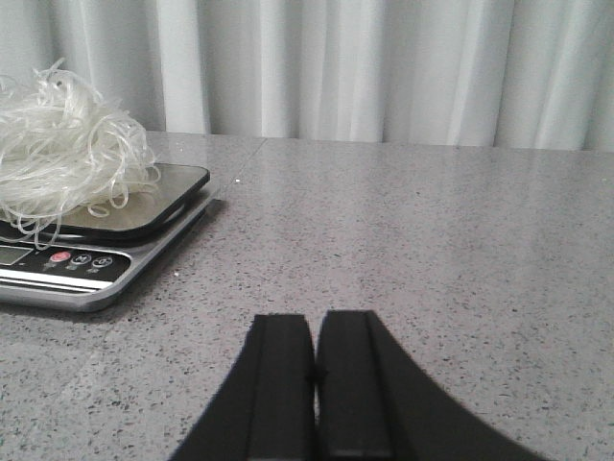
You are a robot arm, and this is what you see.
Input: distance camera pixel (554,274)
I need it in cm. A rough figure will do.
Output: 35 cm
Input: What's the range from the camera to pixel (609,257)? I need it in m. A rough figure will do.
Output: 0.38 m
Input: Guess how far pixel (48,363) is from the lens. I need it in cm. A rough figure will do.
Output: 25 cm
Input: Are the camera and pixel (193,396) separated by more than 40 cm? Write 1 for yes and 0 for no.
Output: 0
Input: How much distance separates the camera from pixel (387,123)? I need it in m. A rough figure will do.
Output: 0.71 m
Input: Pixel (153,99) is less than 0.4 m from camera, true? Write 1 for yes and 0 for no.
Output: 0
